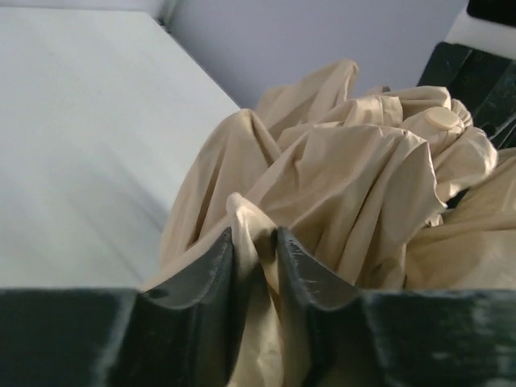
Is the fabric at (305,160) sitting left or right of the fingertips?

right

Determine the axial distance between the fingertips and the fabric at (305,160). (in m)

0.038

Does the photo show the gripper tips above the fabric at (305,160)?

no

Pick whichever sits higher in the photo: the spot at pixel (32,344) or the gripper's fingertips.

the gripper's fingertips

